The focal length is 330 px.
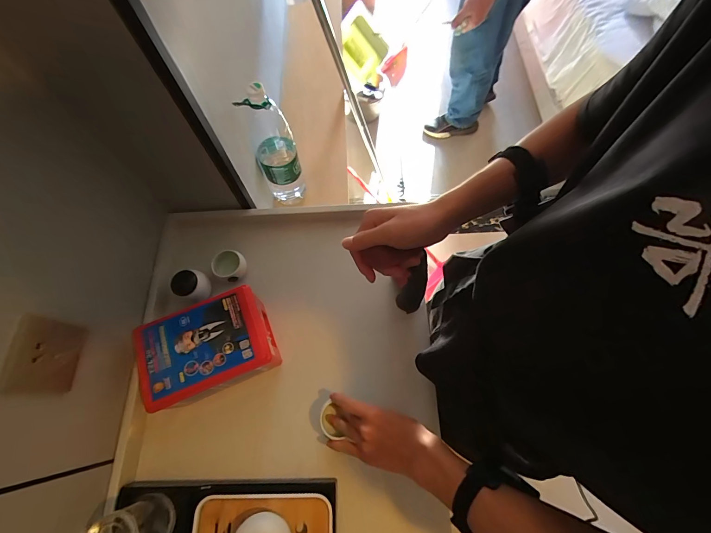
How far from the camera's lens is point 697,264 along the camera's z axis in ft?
0.578

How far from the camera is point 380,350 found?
830mm

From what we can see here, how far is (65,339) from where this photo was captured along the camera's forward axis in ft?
1.402

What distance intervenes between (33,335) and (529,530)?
0.578 meters

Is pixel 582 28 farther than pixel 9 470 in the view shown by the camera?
Yes

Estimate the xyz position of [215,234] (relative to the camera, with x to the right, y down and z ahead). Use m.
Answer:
(-0.296, -0.068, 0.695)

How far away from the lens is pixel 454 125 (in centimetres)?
172.1

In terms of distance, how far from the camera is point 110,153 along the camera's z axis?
52.1 cm

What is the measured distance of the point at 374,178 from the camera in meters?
1.679

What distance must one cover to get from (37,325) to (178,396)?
0.635 feet

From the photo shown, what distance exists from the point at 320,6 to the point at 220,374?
2.840 ft

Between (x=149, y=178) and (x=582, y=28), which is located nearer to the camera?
(x=149, y=178)

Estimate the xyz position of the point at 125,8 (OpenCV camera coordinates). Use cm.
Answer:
(-23.3, -26.1, 33.2)

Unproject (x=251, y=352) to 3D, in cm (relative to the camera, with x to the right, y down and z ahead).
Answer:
(-15.9, 13.1, 50.1)

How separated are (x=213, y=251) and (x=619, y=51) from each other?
5.315 ft

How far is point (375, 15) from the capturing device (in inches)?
89.45

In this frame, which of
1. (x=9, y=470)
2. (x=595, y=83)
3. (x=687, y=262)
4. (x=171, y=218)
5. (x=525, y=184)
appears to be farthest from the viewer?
(x=595, y=83)

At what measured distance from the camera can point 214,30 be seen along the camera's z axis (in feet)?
3.239

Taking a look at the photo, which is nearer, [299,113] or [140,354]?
[140,354]

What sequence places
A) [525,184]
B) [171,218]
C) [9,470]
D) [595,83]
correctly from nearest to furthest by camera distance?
[525,184] < [9,470] < [171,218] < [595,83]

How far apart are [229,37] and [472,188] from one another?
1.056 m

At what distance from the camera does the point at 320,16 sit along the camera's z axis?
0.827m

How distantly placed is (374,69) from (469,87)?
523 mm
